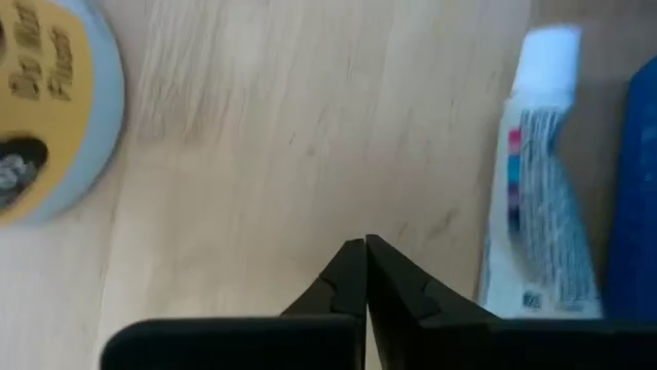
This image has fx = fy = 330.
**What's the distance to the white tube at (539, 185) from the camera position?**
About 0.097 metres from the camera.

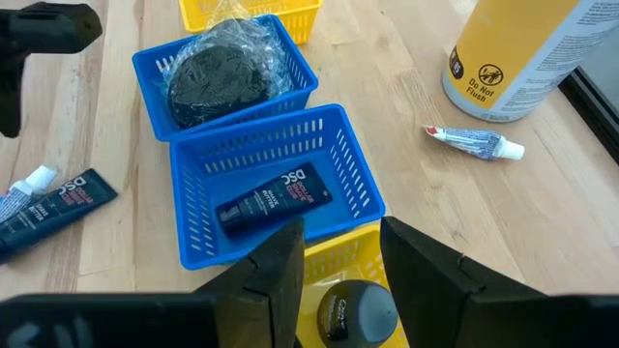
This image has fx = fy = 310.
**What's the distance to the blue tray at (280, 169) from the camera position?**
About 0.311 metres from the camera.

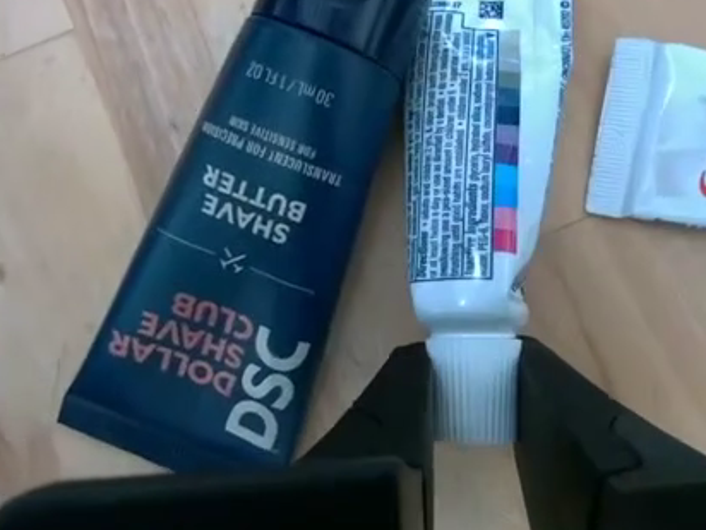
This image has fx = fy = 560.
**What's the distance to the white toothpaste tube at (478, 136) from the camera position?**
About 0.091 metres from the camera.

